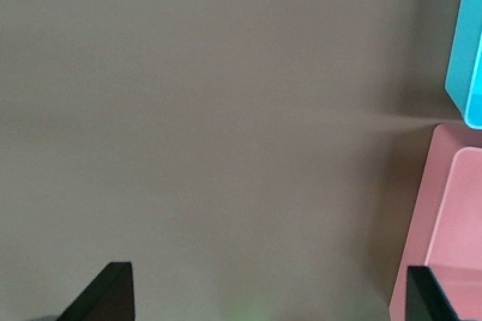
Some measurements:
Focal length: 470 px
**Still short of the blue bin at pixel x=473, y=20 after the jaws advance 500 mm straight ahead?**
nope

**which way to nudge the arm for the blue bin at pixel x=473, y=20, left or right**
Right for the blue bin at pixel x=473, y=20.

**Along the gripper's own up/down axis, how far is the blue bin at pixel x=473, y=20 from the gripper's pointing line? A rough figure will do.**
Move 110 mm up.

